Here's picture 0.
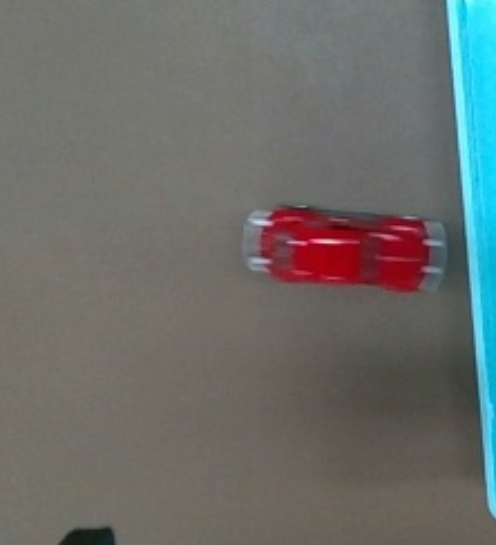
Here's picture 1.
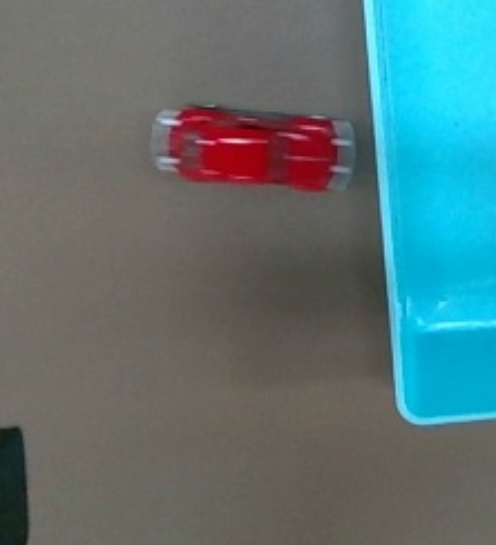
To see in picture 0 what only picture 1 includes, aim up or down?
Down.
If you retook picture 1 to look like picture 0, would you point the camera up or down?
Up.
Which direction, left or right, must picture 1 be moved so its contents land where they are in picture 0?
Right.
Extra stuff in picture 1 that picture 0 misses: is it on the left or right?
Right.
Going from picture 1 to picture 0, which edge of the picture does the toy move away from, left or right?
Left.
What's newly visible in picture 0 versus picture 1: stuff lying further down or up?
Up.
